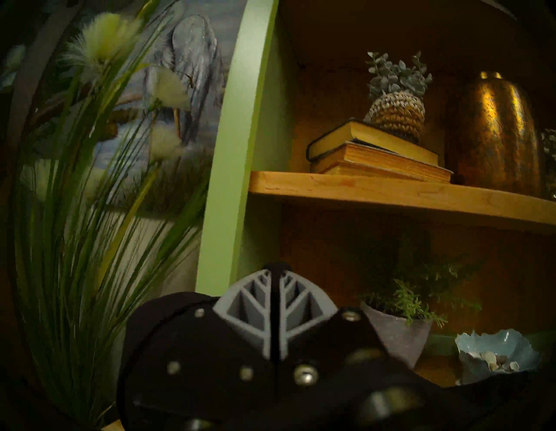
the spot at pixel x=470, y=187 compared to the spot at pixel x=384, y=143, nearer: The spot at pixel x=470, y=187
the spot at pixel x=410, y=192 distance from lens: 0.221 m
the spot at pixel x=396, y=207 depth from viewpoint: 0.245 m
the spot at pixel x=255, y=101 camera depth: 0.266 m
